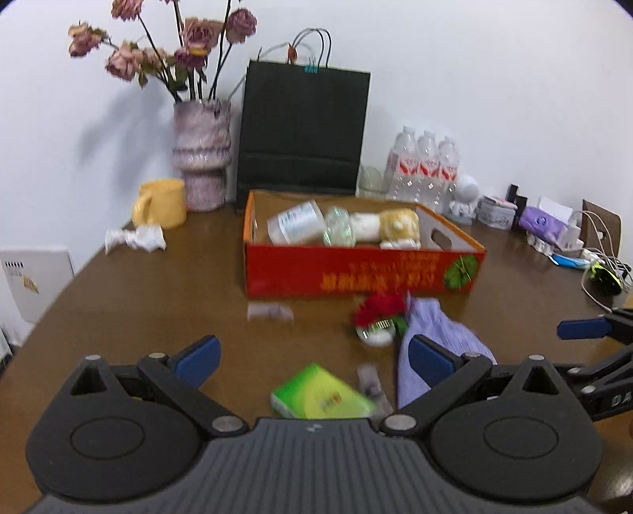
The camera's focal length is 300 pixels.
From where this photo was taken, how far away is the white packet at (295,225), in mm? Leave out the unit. 430
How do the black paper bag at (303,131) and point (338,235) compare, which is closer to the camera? point (338,235)
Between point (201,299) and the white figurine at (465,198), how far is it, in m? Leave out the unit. 0.717
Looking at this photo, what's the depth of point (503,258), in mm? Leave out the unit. 557
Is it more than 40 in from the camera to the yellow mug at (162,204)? nope
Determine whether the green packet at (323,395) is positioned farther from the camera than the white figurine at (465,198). nope
